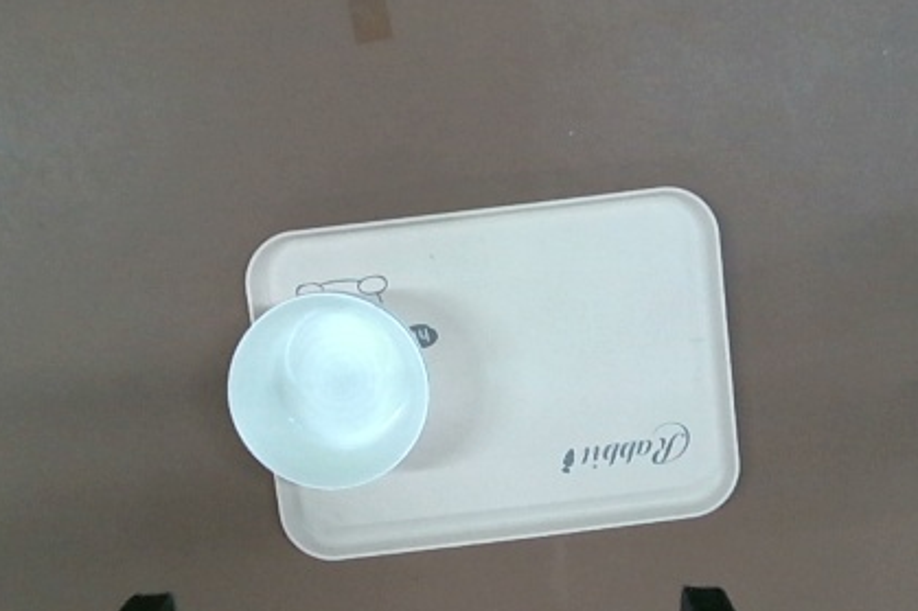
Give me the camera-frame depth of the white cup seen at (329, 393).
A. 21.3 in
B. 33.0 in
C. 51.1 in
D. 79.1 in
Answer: A
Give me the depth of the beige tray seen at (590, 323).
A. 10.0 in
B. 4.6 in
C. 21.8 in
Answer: C
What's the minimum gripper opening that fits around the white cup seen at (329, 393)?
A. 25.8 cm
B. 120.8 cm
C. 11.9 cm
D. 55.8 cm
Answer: C
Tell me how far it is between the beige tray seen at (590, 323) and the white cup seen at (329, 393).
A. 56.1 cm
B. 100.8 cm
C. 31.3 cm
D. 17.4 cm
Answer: D
